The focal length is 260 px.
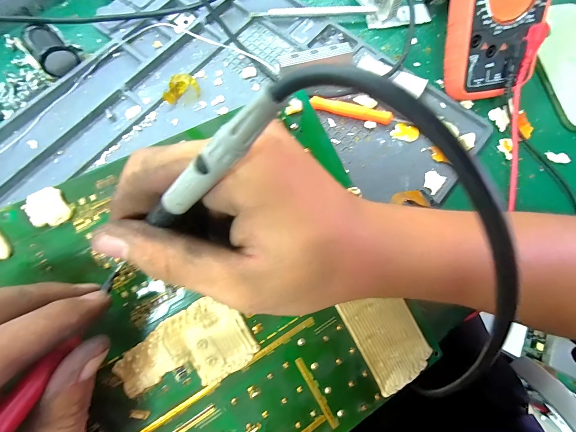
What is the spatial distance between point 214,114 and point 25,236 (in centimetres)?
17.7

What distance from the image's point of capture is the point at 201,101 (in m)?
0.263

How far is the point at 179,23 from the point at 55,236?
262 mm

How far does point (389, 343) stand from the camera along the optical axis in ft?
0.564

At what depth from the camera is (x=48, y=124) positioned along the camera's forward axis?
0.830 feet

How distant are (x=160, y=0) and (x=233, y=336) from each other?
34.7 cm

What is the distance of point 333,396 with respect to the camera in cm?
16.4

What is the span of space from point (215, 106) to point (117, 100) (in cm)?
9.7

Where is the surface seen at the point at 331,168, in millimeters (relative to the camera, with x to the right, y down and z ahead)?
(28, -31, 172)

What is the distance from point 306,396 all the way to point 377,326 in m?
0.061

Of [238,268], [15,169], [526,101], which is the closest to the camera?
[238,268]

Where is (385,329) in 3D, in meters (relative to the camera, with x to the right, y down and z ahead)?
(0.063, 0.074, 0.172)

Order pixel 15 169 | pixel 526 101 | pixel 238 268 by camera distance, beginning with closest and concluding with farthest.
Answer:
pixel 238 268 → pixel 15 169 → pixel 526 101

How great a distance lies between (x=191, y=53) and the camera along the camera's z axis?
282 mm

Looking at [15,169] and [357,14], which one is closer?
[15,169]

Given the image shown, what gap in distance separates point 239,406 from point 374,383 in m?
0.085

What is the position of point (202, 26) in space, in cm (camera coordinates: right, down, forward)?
(-9.1, -20.2, 28.3)

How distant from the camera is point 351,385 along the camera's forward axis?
6.53 inches

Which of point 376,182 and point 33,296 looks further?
point 376,182

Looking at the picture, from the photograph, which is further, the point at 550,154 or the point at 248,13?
the point at 248,13

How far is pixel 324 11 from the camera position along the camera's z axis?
0.960ft

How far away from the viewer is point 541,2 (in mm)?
222

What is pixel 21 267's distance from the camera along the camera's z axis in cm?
13.1
